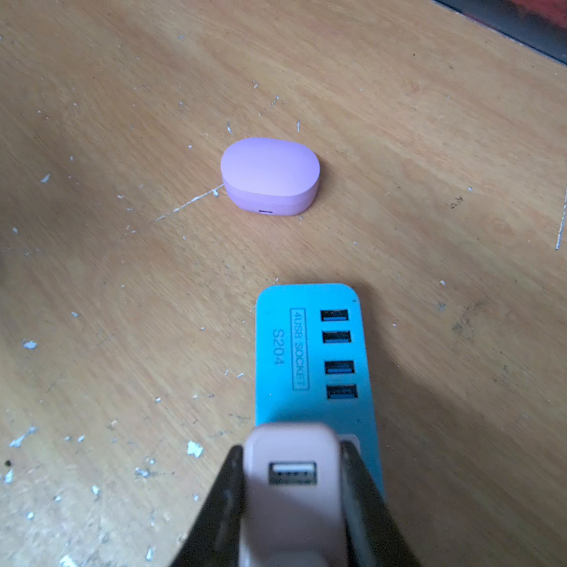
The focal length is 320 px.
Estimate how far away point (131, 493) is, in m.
0.142
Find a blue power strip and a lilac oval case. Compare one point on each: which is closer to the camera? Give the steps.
Blue power strip: at (312, 379), depth ≈ 12.8 cm
Lilac oval case: at (271, 170), depth ≈ 18.6 cm
Depths: 12.8 < 18.6
Closer to the camera: blue power strip
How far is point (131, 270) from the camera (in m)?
0.186
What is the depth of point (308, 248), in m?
0.194
